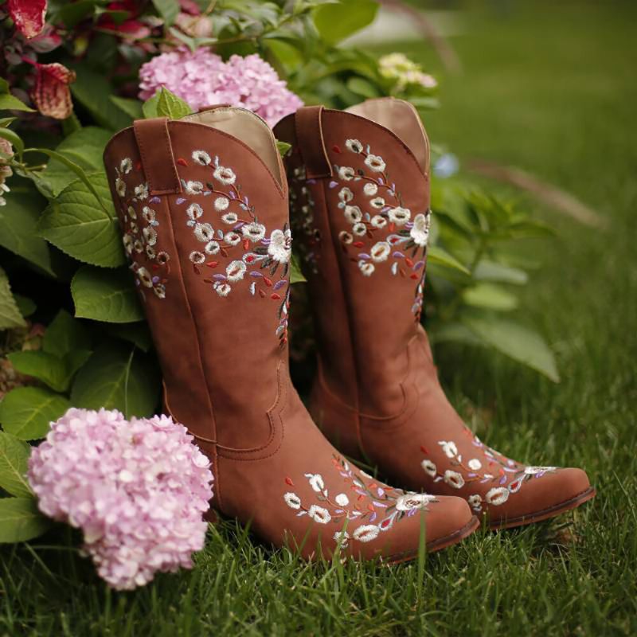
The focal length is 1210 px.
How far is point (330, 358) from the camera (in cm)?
112.0
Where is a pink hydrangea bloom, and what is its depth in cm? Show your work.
Pixel: (125, 491)
Edge pixels: (52, 427), (197, 550)
Size in pixels = sqrt((197 - 52)**2 + (550 - 427)**2) = 190 px
Real size ~ 13.7 cm
Distance from the camera = focal length * real size / size in pixels = 1210 * 13.7 / 190 = 87.2 cm
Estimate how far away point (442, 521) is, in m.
0.969
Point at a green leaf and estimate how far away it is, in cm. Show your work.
Pixel: (515, 342)
Edge pixels: (463, 316), (559, 376)
Size in pixels = sqrt((559 - 463)**2 + (376 - 316)**2) = 113 px
Real size ~ 12.0 cm
Distance from the camera = focal length * real size / size in pixels = 1210 * 12.0 / 113 = 128.5 cm
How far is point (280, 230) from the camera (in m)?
0.983
